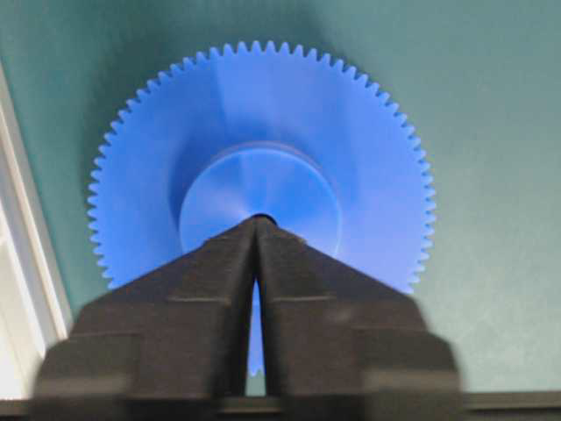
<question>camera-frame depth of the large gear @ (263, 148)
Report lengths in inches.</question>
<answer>7.5 in</answer>
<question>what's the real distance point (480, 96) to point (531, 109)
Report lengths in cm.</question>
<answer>2.0 cm</answer>
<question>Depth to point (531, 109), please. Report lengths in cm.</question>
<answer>20.7 cm</answer>
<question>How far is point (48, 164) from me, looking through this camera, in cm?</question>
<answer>21.0 cm</answer>
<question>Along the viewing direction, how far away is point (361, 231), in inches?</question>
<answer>8.0 in</answer>
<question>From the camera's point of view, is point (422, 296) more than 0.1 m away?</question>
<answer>Yes</answer>
